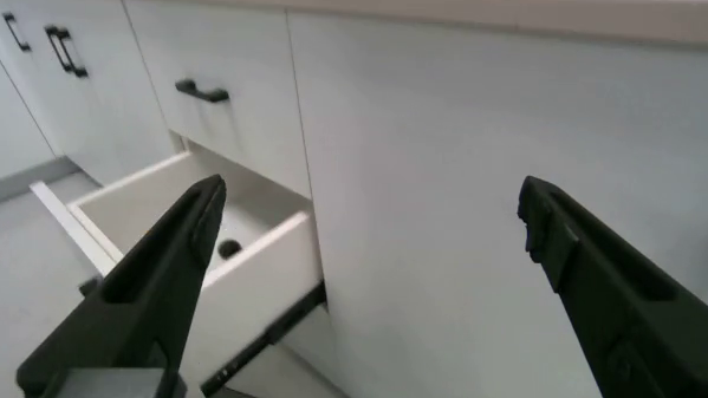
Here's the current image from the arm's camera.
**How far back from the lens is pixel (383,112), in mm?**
Around 334 millimetres.

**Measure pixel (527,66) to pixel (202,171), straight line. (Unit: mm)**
Around 611 millimetres.

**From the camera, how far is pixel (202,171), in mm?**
Around 709 millimetres.

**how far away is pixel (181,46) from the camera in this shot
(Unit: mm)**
Around 510 millimetres.

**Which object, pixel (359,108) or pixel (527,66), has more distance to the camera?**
Pixel (359,108).

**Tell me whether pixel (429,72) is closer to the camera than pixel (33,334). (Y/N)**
Y.

